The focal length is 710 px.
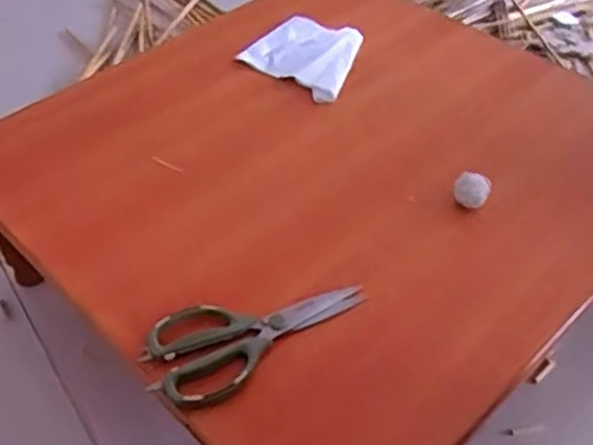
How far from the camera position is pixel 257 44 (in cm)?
101.9

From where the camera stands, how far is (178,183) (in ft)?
2.69

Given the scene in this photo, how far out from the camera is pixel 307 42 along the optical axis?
39.46 inches

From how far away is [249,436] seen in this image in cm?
59.5

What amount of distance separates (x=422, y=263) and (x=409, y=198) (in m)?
0.09

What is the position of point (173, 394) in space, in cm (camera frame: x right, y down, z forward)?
(-10.4, 14.5, 60.3)

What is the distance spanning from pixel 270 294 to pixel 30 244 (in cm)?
25.6

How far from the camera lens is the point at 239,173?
824 millimetres

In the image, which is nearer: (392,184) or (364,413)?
(364,413)

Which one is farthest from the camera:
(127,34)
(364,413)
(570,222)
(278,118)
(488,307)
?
(127,34)

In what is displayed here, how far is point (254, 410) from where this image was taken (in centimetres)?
60.6

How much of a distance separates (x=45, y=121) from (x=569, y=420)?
0.76m

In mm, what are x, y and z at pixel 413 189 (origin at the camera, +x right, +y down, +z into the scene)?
(130, -37, 783)

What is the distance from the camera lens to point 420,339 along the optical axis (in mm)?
645

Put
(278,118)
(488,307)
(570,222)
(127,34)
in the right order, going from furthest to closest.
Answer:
1. (127,34)
2. (278,118)
3. (570,222)
4. (488,307)

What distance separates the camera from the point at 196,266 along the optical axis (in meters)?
0.72

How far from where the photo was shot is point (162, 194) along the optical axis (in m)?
0.81

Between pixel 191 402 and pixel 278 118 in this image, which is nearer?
pixel 191 402

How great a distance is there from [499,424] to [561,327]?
22.0 cm

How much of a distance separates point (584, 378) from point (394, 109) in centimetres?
42.6

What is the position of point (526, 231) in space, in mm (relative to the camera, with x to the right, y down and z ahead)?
(240, 10, 729)

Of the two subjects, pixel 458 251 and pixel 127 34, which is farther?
pixel 127 34

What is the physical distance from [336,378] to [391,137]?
1.114ft
